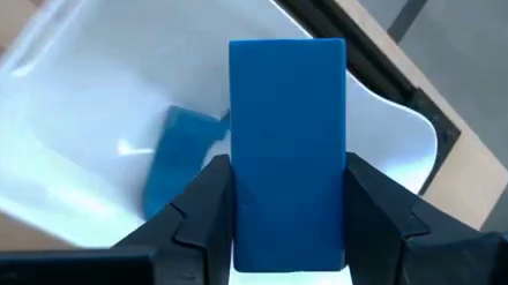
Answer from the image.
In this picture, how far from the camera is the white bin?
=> Around 21.7 centimetres
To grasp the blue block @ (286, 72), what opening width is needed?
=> Around 2.9 centimetres
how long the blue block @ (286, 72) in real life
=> Around 5.9 centimetres
